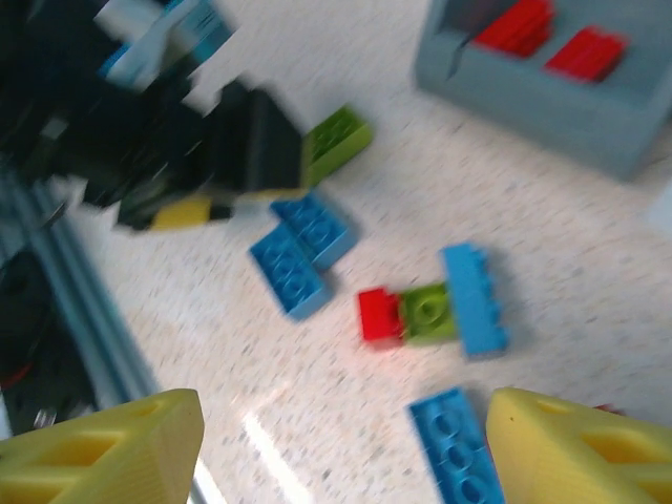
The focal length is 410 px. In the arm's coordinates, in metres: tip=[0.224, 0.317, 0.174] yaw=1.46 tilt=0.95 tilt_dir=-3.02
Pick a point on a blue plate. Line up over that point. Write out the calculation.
Blue plate: at (452, 436)
Where the gripper would land: (427, 436)
Gap right in the picture ≈ 0.013 m
Gap up in the picture ≈ -0.001 m
Picture right, in the arm's axes = (cos(yaw), sin(yaw)) = (cos(1.46), sin(1.46)) = (0.111, 0.994)
Picture up, in the arm's axes = (-sin(yaw), cos(yaw)) = (-0.994, 0.111)
Move = gap right · picture right + gap up · picture up = 0.013 · (0.111, 0.994) + (-0.001) · (-0.994, 0.111) = (0.002, 0.013) m
Goal = tip + move = (0.224, 0.317) + (0.002, 0.013) = (0.226, 0.330) m
Length of the move = √(0.002² + 0.013²) = 0.013 m
Already lined up (within 0.02 m)? 0.013 < 0.02, so yes
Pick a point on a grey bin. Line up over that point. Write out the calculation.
Grey bin: at (525, 89)
Where the gripper would land: (427, 436)
Gap right in the picture ≈ 0.080 m
Gap up in the picture ≈ 0.184 m
Picture right, in the arm's axes = (cos(yaw), sin(yaw)) = (cos(1.46), sin(1.46)) = (0.111, 0.994)
Picture up, in the arm's axes = (-sin(yaw), cos(yaw)) = (-0.994, 0.111)
Move = gap right · picture right + gap up · picture up = 0.080 · (0.111, 0.994) + 0.184 · (-0.994, 0.111) = (-0.174, 0.100) m
Goal = tip + move = (0.224, 0.317) + (-0.174, 0.100) = (0.050, 0.417) m
Length of the move = √((-0.174)² + 0.100²) = 0.201 m
Already lined up (within 0.02 m)? 0.201 ≥ 0.02, so no
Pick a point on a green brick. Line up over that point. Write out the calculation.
Green brick: at (336, 142)
Where the gripper would land: (427, 436)
Gap right in the picture ≈ -0.050 m
Gap up in the picture ≈ 0.211 m
Picture right, in the arm's axes = (cos(yaw), sin(yaw)) = (cos(1.46), sin(1.46)) = (0.111, 0.994)
Picture up, in the arm's axes = (-sin(yaw), cos(yaw)) = (-0.994, 0.111)
Move = gap right · picture right + gap up · picture up = -0.050 · (0.111, 0.994) + 0.211 · (-0.994, 0.111) = (-0.215, -0.026) m
Goal = tip + move = (0.224, 0.317) + (-0.215, -0.026) = (0.009, 0.291) m
Length of the move = √((-0.215)² + (-0.026)²) = 0.217 m
Already lined up (within 0.02 m)? 0.217 ≥ 0.02, so no
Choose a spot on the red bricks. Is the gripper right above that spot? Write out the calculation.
Red bricks: at (583, 53)
Where the gripper would land: (427, 436)
Gap right in the picture ≈ 0.128 m
Gap up in the picture ≈ 0.233 m
Picture right, in the arm's axes = (cos(yaw), sin(yaw)) = (cos(1.46), sin(1.46)) = (0.111, 0.994)
Picture up, in the arm's axes = (-sin(yaw), cos(yaw)) = (-0.994, 0.111)
Move = gap right · picture right + gap up · picture up = 0.128 · (0.111, 0.994) + 0.233 · (-0.994, 0.111) = (-0.217, 0.153) m
Goal = tip + move = (0.224, 0.317) + (-0.217, 0.153) = (0.007, 0.470) m
Length of the move = √((-0.217)² + 0.153²) = 0.266 m
Lined up (within 0.02 m)? 0.266 ≥ 0.02, so no
